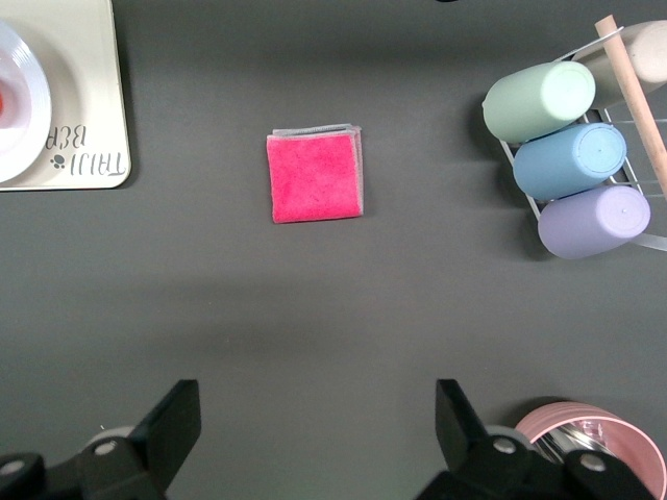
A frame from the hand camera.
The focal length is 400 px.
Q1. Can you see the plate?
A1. yes

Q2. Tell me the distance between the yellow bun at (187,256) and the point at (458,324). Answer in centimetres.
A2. can't see any yellow bun

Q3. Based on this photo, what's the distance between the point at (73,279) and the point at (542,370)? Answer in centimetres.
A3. 70.6 cm

